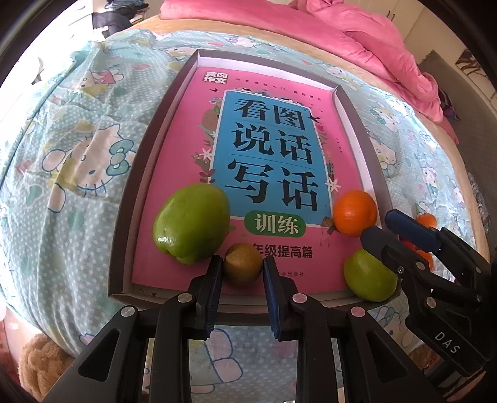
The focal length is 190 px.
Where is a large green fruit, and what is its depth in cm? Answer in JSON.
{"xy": [193, 224], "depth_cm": 9.9}
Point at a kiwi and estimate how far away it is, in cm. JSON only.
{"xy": [243, 268], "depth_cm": 10.9}
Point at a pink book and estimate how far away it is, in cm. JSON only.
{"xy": [186, 130], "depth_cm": 16.4}
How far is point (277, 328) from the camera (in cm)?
6.6
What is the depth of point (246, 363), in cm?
11.0
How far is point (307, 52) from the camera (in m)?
0.34
